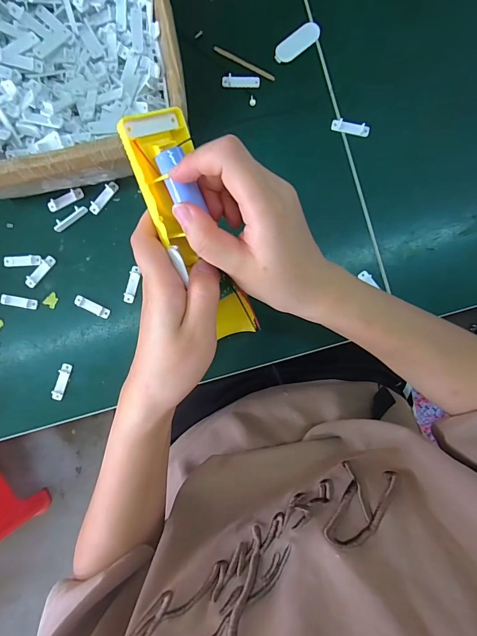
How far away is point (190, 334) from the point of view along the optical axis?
214mm

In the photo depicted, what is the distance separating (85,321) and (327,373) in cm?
29.2

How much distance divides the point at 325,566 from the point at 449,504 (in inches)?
3.57

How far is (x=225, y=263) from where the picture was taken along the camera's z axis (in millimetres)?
211

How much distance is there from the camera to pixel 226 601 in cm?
21.9

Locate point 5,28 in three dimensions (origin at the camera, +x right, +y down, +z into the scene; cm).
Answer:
(-19.4, -24.2, 28.9)

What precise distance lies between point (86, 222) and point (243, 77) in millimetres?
213

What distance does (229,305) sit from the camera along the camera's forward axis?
27.2 centimetres

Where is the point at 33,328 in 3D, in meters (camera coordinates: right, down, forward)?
(-0.209, 0.011, 0.354)

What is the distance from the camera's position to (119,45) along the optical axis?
31.2 centimetres

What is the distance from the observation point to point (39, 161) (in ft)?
0.904

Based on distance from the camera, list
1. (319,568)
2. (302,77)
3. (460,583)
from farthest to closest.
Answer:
(302,77) > (319,568) > (460,583)

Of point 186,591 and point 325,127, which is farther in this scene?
point 325,127

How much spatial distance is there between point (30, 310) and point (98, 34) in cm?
26.6

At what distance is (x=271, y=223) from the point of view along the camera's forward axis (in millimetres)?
193

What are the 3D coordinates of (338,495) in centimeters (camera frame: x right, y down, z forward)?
(7.5, 13.3, 25.9)

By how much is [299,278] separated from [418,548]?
0.174 meters

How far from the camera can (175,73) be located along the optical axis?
28.0 cm

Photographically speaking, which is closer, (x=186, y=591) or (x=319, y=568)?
(x=319, y=568)

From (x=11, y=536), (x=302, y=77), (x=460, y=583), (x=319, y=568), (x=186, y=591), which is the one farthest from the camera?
(x=11, y=536)

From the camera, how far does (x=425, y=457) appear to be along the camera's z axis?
262 mm

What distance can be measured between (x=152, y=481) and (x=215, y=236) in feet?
0.683

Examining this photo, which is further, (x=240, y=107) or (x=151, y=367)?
(x=240, y=107)
